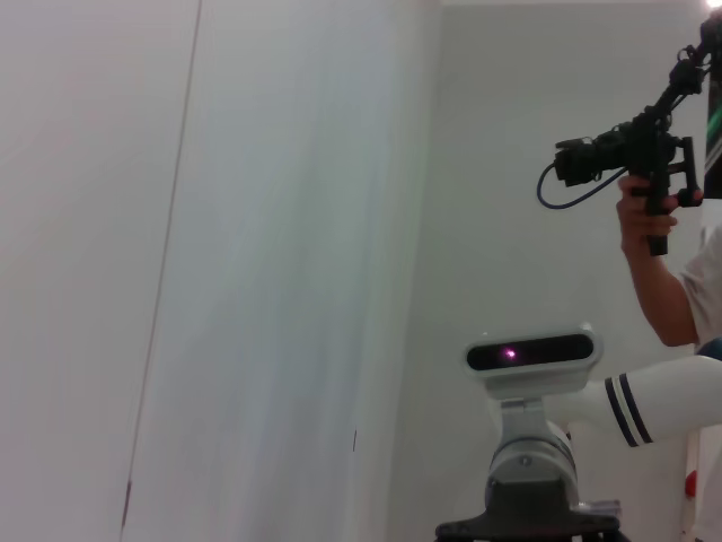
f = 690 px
Need the closer of the spot at (552, 237) and the spot at (182, 276) to the camera. -> The spot at (182, 276)
Where along the depth axis is the spot at (382, 445), counting from the camera? -> Roughly 1565 millimeters
distance camera the spot at (283, 323) -> Roughly 984 millimeters
